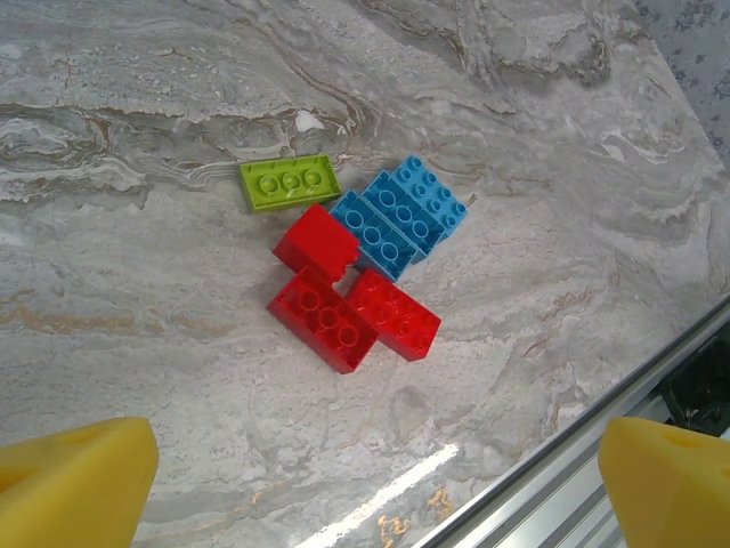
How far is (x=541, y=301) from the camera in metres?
0.381

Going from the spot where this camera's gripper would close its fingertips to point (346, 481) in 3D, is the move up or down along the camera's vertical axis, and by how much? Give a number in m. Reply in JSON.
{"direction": "down", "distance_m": 0.089}

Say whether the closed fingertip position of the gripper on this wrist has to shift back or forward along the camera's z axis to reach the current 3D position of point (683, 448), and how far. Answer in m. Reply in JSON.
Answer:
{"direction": "back", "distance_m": 0.019}

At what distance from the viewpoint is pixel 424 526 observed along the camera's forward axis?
28.0cm

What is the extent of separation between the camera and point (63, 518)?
68 millimetres

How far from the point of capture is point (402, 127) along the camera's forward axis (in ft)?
1.218

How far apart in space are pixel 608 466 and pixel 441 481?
0.226 metres

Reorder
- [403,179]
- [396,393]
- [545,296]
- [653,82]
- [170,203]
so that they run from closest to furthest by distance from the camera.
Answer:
1. [170,203]
2. [396,393]
3. [403,179]
4. [545,296]
5. [653,82]

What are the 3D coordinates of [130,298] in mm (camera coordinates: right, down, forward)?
(-133, 13, 246)

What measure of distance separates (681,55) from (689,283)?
1.220ft

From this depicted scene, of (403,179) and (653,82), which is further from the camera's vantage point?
(653,82)

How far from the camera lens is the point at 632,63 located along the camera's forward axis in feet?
1.907

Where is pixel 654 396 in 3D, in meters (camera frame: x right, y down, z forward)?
(0.262, 0.112, 0.409)

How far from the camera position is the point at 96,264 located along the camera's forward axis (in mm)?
244

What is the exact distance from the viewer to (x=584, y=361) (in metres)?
0.383

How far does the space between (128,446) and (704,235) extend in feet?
2.088

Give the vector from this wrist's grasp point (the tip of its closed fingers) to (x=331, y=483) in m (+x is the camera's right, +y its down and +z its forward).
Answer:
(-0.025, 0.088, 0.171)

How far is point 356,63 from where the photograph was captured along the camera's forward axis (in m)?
0.371

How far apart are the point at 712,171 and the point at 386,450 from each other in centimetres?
59.2

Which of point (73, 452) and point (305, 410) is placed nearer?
point (73, 452)

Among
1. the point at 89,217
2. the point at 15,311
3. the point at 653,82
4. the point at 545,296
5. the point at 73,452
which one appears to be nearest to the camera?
the point at 73,452

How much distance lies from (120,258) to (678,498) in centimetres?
26.5

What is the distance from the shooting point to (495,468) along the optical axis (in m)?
0.315

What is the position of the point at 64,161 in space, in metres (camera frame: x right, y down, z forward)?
(-0.174, -0.064, 0.252)

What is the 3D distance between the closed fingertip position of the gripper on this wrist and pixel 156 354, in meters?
0.192

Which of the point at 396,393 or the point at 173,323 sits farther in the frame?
the point at 396,393

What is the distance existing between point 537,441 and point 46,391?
1.043 feet
